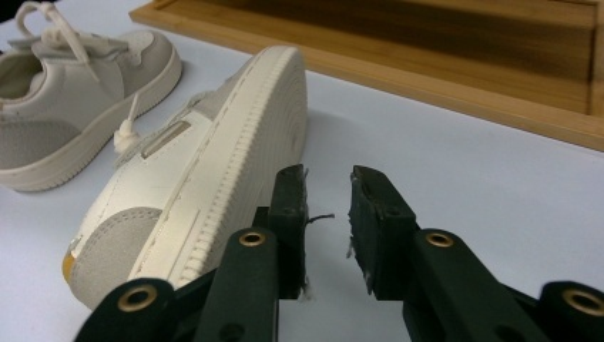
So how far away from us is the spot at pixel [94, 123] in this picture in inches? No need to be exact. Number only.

8

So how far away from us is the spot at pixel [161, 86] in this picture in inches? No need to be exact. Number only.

10

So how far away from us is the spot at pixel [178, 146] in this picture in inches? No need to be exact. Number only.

5

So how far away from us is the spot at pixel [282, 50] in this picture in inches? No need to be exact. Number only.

6

